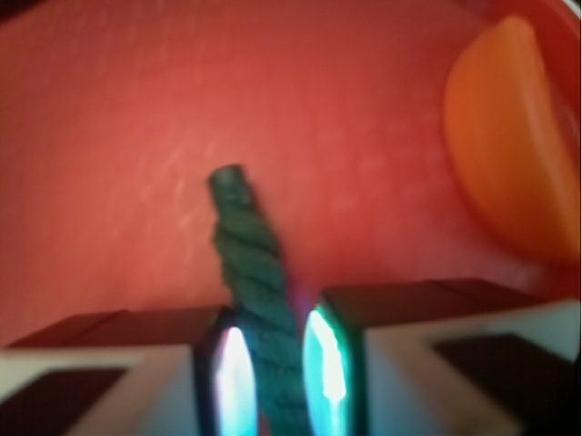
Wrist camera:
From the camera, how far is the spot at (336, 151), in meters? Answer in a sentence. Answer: From the viewpoint of this photo, the spot at (336, 151) is 0.072m away.
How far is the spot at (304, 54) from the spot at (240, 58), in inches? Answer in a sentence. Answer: The segment joining the spot at (304, 54) and the spot at (240, 58) has a length of 0.6in.
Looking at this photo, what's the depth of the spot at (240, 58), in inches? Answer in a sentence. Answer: Seen from the camera, the spot at (240, 58) lies at a depth of 3.0in.
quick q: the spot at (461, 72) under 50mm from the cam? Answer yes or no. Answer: no
